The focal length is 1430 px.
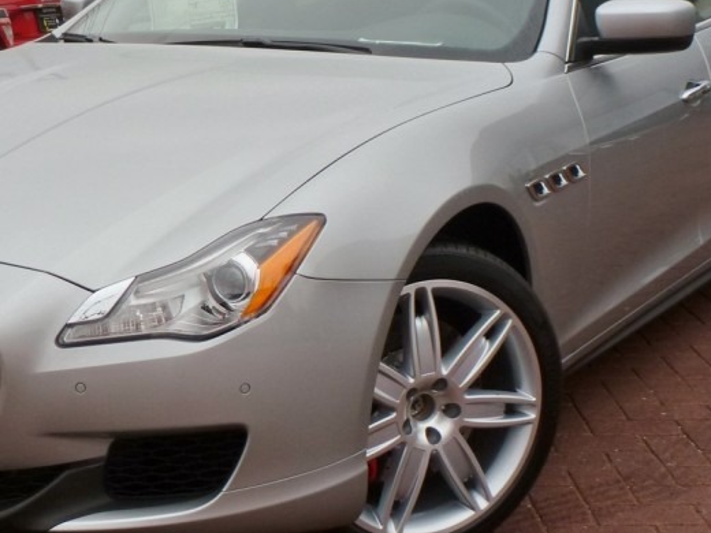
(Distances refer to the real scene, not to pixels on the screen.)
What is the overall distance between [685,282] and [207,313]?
231 cm

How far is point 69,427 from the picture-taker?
8.81ft

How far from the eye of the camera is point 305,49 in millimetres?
3965

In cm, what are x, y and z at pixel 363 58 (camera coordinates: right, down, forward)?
(2, -56, 384)

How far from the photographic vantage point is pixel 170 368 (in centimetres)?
267

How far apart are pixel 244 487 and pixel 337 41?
1587 millimetres

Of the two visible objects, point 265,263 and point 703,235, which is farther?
point 703,235

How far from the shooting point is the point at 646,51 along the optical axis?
383cm

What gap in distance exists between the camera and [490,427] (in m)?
3.31

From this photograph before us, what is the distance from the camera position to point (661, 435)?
417 cm

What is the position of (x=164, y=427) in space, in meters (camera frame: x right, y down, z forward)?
(-0.36, 0.30, 2.70)

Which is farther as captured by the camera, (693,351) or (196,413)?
(693,351)

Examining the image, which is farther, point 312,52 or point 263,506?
point 312,52

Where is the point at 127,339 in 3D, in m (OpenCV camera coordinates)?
(-0.43, 0.14, 2.68)

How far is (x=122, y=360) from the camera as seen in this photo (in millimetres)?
2660

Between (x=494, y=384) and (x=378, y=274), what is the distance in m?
0.65

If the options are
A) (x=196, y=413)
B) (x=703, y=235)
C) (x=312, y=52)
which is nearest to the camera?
(x=196, y=413)

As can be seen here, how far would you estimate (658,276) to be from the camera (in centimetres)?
433

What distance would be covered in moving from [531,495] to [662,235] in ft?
3.36

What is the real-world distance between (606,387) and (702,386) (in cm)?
30

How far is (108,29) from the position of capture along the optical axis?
4.49 metres

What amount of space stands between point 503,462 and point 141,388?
3.37ft

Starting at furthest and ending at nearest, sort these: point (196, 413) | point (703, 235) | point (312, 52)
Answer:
point (703, 235), point (312, 52), point (196, 413)
